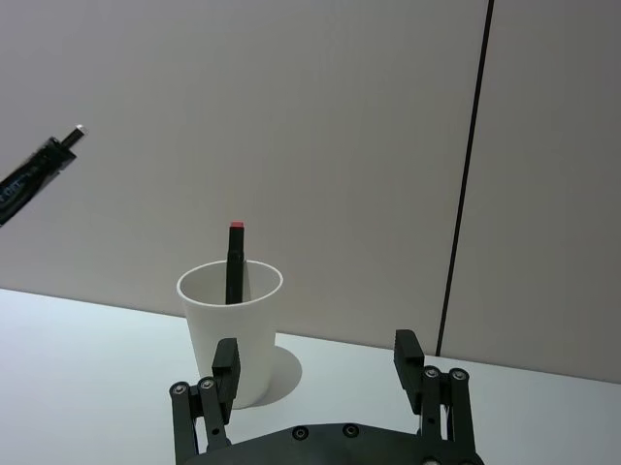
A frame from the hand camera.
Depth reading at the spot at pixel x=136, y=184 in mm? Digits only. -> 427
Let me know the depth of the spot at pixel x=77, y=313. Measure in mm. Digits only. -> 474
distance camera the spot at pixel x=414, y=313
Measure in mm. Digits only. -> 394
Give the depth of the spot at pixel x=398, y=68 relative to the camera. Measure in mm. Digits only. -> 326
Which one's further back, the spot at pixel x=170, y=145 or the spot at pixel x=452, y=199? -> spot at pixel x=170, y=145
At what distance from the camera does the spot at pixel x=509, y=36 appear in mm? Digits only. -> 299
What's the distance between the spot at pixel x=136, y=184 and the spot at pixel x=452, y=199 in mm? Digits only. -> 335
